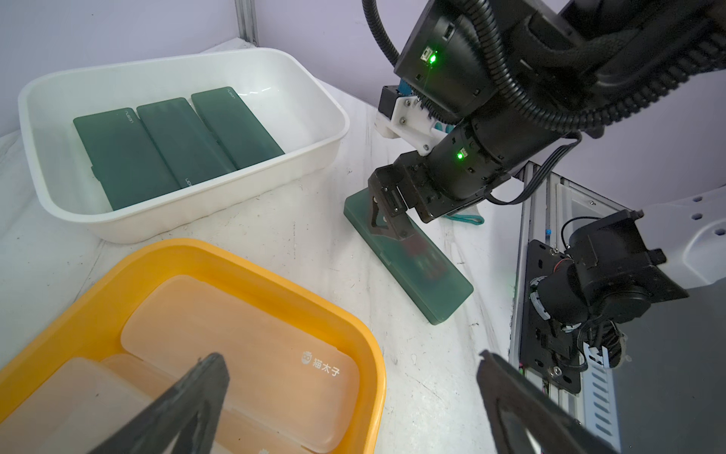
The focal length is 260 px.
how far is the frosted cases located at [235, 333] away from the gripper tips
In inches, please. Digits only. 8
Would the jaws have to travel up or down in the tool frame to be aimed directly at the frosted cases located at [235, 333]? down
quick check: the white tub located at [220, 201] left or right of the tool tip left
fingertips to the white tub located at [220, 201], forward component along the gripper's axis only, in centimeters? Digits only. 24
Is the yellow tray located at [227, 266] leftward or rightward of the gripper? left
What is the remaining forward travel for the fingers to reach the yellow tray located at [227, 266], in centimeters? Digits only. 14
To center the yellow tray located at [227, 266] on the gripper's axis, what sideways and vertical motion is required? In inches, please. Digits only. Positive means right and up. -5, -2
